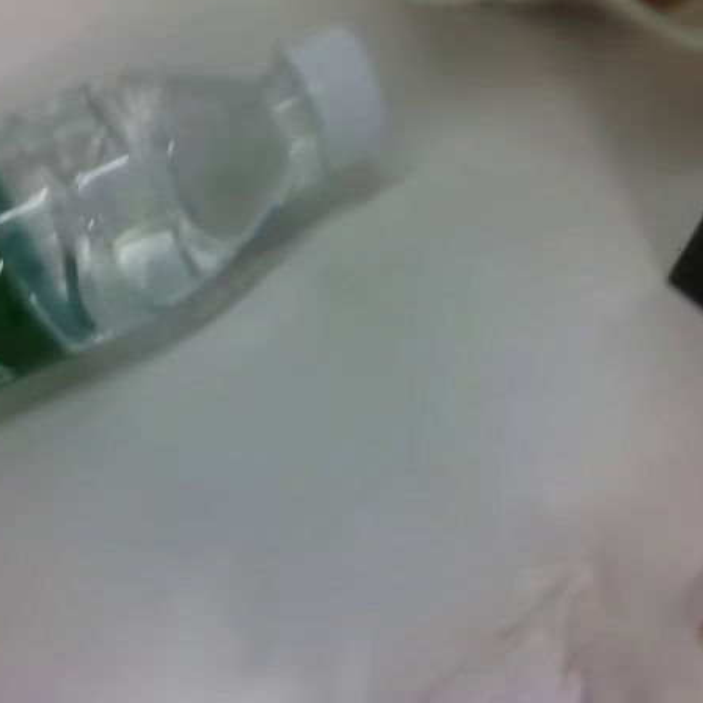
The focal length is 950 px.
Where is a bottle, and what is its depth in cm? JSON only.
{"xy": [50, 231], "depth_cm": 21.9}
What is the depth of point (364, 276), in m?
0.254
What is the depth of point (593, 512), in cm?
22.5
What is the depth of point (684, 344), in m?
0.236
